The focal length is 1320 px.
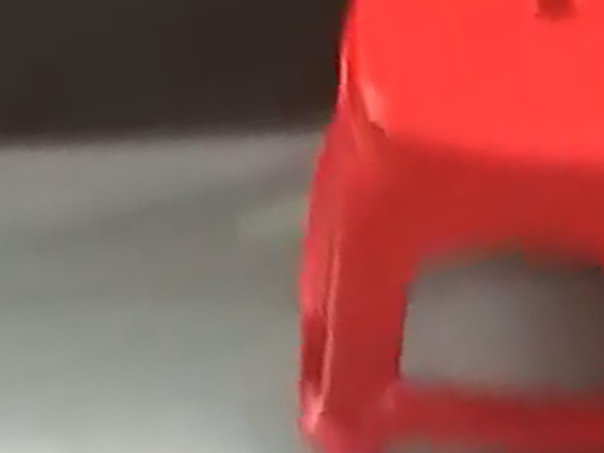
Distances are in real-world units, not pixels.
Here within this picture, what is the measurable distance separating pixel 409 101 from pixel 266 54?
0.93 m

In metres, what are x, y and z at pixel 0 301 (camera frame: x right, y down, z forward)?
(-0.285, 0.071, 1.253)

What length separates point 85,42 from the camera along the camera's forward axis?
171.8cm

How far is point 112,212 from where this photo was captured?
1.27m

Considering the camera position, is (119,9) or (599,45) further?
(119,9)

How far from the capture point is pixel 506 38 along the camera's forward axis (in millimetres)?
882

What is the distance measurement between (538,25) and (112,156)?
55.0 cm

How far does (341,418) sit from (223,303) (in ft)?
0.62

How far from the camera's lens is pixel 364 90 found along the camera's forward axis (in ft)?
2.91

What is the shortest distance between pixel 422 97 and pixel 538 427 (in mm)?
318

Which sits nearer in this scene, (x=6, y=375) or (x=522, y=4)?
(x=522, y=4)

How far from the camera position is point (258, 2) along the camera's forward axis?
172.7 cm

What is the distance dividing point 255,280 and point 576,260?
14.88 inches

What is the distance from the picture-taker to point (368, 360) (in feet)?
3.49

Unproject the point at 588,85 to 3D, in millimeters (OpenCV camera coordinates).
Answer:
(187, -93, 857)

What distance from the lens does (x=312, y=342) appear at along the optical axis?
110.2cm

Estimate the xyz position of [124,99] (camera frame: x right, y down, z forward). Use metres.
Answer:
(-0.240, -0.172, 1.772)

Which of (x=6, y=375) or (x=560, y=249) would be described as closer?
(x=560, y=249)

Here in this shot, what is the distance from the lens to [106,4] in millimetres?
1695

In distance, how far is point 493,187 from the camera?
879 mm

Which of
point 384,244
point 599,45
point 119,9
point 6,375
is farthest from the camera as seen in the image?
point 119,9

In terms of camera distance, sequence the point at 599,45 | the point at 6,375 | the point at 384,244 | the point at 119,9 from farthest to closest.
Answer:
the point at 119,9, the point at 6,375, the point at 384,244, the point at 599,45

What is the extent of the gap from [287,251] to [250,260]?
1.44 inches
